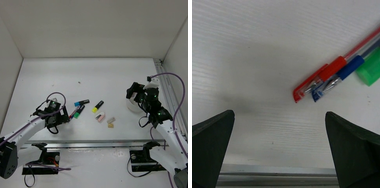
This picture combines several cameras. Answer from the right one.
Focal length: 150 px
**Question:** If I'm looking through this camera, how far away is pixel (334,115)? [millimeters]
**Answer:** Estimated at 130 mm.

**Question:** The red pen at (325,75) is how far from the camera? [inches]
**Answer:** Somewhere near 6.1 in.

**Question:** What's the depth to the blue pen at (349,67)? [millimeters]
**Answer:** Roughly 157 mm.

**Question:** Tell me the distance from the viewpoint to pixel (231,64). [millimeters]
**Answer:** That's 141 mm.

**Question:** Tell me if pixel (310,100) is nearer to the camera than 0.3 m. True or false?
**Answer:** True

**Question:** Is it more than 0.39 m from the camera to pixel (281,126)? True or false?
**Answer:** False

